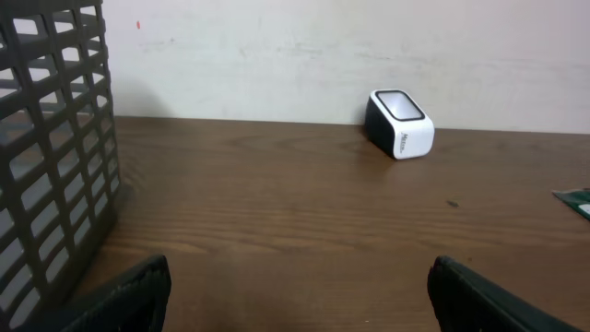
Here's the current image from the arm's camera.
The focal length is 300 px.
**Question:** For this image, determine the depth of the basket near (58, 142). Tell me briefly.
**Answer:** It's 8.5 inches away.

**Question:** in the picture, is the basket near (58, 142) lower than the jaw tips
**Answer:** No.

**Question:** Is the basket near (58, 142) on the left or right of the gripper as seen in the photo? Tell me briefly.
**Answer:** Hmm, left.

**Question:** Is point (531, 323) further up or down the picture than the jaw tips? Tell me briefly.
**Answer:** Point (531, 323) is further down in the picture.

